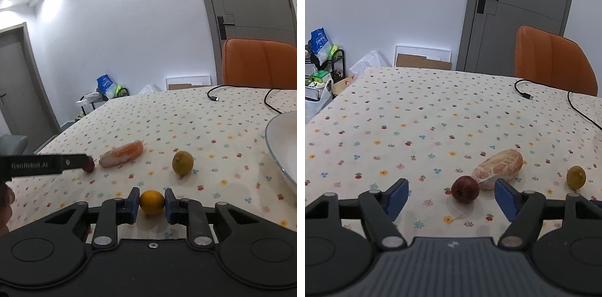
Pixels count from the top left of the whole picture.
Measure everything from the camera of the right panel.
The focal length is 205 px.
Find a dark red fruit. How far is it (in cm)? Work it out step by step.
Pixel: (465, 188)
Edge pixels: (455, 200), (475, 180)
Size in pixels = √((475 − 455)² + (200 − 180)²) = 28 px
Physical size ≈ 2.5 cm
Depth = focal length × physical size / size in pixels = 205 × 2.5 / 28 = 18.3 cm
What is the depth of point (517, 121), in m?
0.32
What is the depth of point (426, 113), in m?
0.30
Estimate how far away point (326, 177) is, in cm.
17.2
